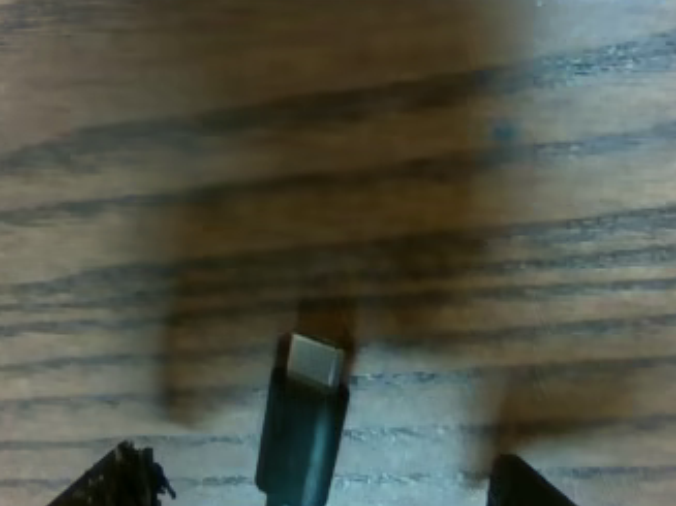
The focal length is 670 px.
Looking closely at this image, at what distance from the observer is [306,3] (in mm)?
88

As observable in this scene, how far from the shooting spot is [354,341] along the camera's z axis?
101mm

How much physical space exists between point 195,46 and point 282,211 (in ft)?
0.084

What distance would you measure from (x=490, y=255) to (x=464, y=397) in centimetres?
2.3

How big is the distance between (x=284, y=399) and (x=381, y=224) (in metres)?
0.029

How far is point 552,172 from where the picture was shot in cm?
9.1

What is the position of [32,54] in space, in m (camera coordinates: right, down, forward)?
(-0.043, -0.028, 0.093)

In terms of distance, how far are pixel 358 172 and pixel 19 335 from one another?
61 millimetres

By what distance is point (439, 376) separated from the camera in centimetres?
10.1

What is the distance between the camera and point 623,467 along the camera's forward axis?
10.2 cm

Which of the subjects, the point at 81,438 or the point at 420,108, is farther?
the point at 81,438

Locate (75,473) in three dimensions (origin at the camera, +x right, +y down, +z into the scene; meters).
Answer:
(-0.044, 0.037, 0.113)

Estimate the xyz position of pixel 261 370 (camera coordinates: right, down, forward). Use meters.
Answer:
(-0.012, 0.018, 0.104)

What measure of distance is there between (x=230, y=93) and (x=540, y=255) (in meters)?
0.048

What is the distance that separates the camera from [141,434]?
4.31 inches

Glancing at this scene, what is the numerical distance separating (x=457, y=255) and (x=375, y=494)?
0.042 meters

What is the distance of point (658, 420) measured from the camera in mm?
99

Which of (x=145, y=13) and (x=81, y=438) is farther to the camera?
(x=81, y=438)

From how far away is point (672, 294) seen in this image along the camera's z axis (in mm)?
94

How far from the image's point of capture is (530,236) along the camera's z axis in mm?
93
